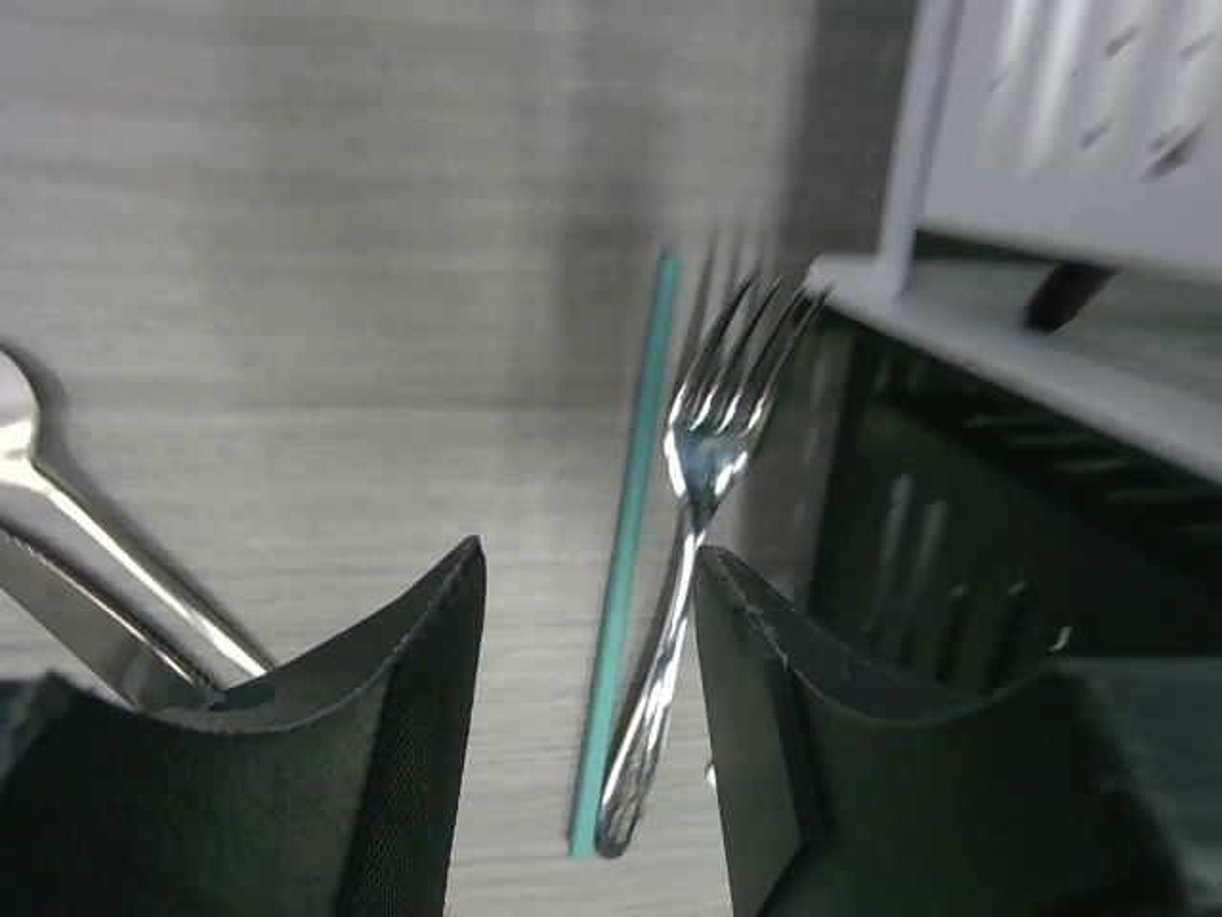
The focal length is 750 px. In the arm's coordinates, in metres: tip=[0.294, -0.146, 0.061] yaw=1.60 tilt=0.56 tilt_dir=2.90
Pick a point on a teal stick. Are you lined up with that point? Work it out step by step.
Teal stick: pixel (617, 600)
Spot straight below the gripper: (566, 471)
Offset right in the picture: about 0.014 m
Offset up in the picture: about -0.039 m
Picture right, in the arm's axes = (cos(yaw), sin(yaw)) = (cos(1.60), sin(1.60)) = (-0.029, 1.000)
Picture up, in the arm's axes = (-sin(yaw), cos(yaw)) = (-1.000, -0.029)
Move = offset right * picture right + offset up * picture up = 0.014 * (-0.029, 1.000) + (-0.039) * (-1.000, -0.029) = (0.039, 0.015) m
New position = tip + move = (0.294, -0.146) + (0.039, 0.015) = (0.333, -0.131) m
Distance to move = sqrt(0.039^2 + 0.015^2) = 0.042 m
Lined up (within 0.02 m)? 0.042 >= 0.02, so no
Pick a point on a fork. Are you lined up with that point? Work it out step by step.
Fork: pixel (722, 396)
Spot straight below the gripper: (566, 471)
Offset right in the picture: about 0.041 m
Offset up in the picture: about 0.019 m
Picture right, in the arm's axes = (cos(yaw), sin(yaw)) = (cos(1.60), sin(1.60)) = (-0.029, 1.000)
Picture up, in the arm's axes = (-sin(yaw), cos(yaw)) = (-1.000, -0.029)
Move = offset right * picture right + offset up * picture up = 0.041 * (-0.029, 1.000) + 0.019 * (-1.000, -0.029) = (-0.020, 0.040) m
New position = tip + move = (0.294, -0.146) + (-0.020, 0.040) = (0.274, -0.106) m
Distance to move = sqrt((-0.020)^2 + 0.040^2) = 0.045 m
Lined up (within 0.02 m)? 0.045 >= 0.02, so no
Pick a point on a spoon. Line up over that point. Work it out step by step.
Spoon: pixel (23, 472)
Spot straight below the gripper: (566, 471)
Offset right in the picture: about -0.124 m
Offset up in the picture: about 0.008 m
Picture right, in the arm's axes = (cos(yaw), sin(yaw)) = (cos(1.60), sin(1.60)) = (-0.029, 1.000)
Picture up, in the arm's axes = (-sin(yaw), cos(yaw)) = (-1.000, -0.029)
Move = offset right * picture right + offset up * picture up = -0.124 * (-0.029, 1.000) + 0.008 * (-1.000, -0.029) = (-0.004, -0.124) m
New position = tip + move = (0.294, -0.146) + (-0.004, -0.124) = (0.290, -0.270) m
Distance to move = sqrt((-0.004)^2 + (-0.124)^2) = 0.124 m
Lined up before the move (within 0.02 m)? 0.124 >= 0.02, so no
